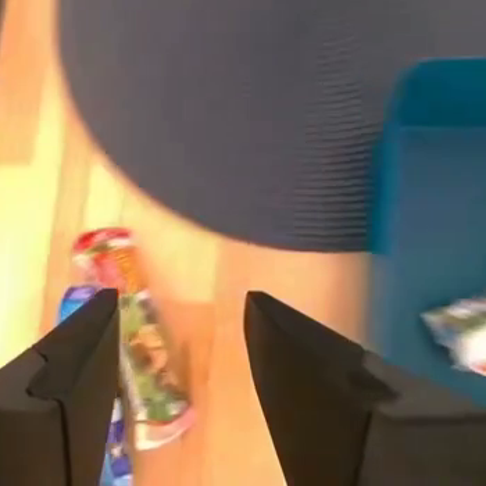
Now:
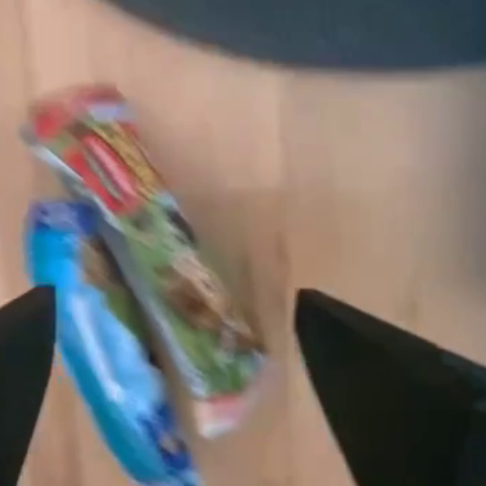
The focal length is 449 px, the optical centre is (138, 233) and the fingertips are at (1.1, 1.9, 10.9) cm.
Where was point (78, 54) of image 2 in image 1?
[111, 210]
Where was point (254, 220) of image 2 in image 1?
[194, 319]
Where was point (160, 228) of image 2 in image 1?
[136, 310]
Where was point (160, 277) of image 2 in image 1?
[130, 338]
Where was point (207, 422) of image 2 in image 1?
[142, 439]
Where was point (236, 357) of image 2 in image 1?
[168, 398]
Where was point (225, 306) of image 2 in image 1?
[164, 363]
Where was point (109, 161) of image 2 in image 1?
[115, 268]
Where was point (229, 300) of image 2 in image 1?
[168, 360]
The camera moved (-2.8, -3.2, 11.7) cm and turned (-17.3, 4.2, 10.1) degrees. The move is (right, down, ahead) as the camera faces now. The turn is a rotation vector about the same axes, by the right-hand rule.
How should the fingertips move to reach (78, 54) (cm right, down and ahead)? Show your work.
Match in image 1: (111, 210)
Lens distortion: small
With the camera's turn undone = (111, 210) rotated by (17.3, -4.2, -10.1) degrees = (58, 76)
Parallax in y = 76 - 54 = 22 px
Pixels from centre = 76 - 233 = -157 px
Depth = (focal length · move down - pixels from centre · move ahead) / parallax = (449 · (-3.2) - (-157) · 11.7) / 22 = (-1436.8 - (-1836.9)) / 22 = 400.1 / 22 = 18.2 cm
Right of the camera = (x - centre x) · depth / focal length = (78 - 138) · 18.2 / 449 = -2.4 cm
Down from the camera = (y - centre y) · depth / focal length = (54 - 233) · 18.2 / 449 = -7.3 cm
From the fingertips = (right, down, depth) - fingertips = (-2.4, -7.3, 18.2) - (1.1, 1.9, 10.9) = (-3.5, -9.2, 7.3) cm
Would closing now pinch that exact spot? no
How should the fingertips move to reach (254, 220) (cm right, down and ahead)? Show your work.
Match in image 1: (194, 319)
Lens distortion: small
With the camera's turn undone = (194, 319) rotated by (17.3, -4.2, -10.1) degrees = (162, 175)
Parallax in x = 162 - 254 = -92 px
Pixels from centre = 162 - 138 = 24 px
Depth = (focal length · move right - pixels from centre · move ahead) / parallax = (449 · (-2.8) - 24 · 11.7) / (-92) = (-1257.2 - 280.8) / (-92) = -1538 / (-92) = 16.7 cm
Right of the camera = (x - centre x) · depth / focal length = (254 - 138) · 16.7 / 449 = 4.3 cm
Down from the camera = (y - centre y) · depth / focal length = (220 - 233) · 16.7 / 449 = -0.5 cm
From the fingertips = (right, down, depth) - fingertips = (4.3, -0.5, 16.7) - (1.1, 1.9, 10.9) = (3.2, -2.4, 5.8) cm
Would closing now pinch that exact spot? no
